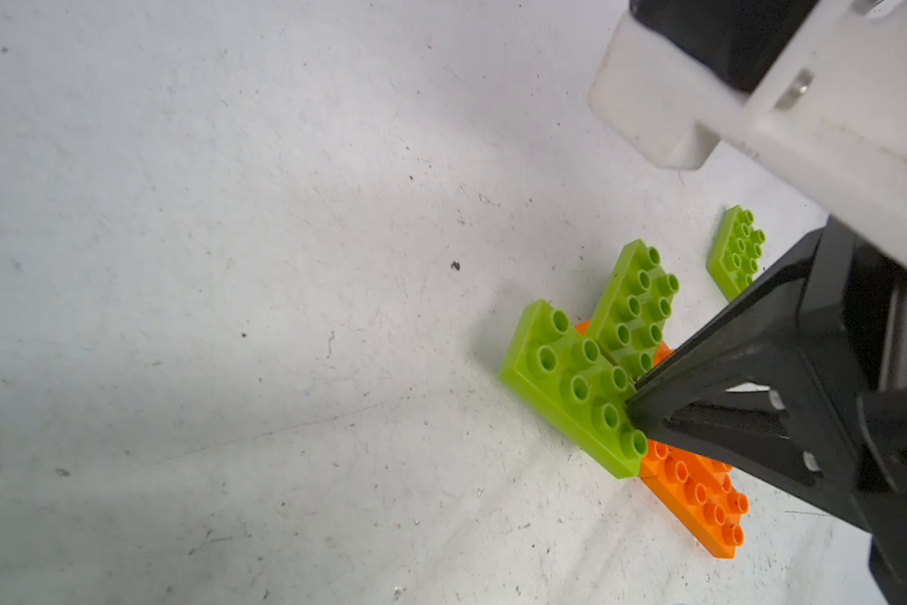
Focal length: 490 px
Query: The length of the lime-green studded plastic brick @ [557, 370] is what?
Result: 6.3 centimetres.
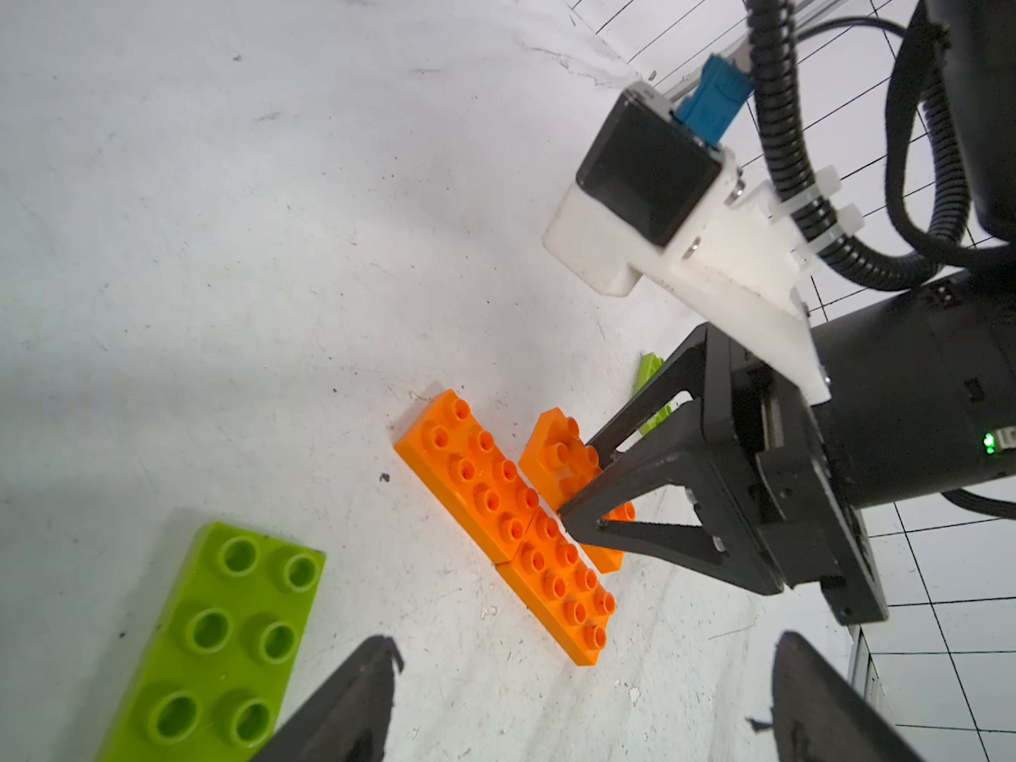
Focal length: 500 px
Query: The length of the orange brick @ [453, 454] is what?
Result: 6.2 centimetres.
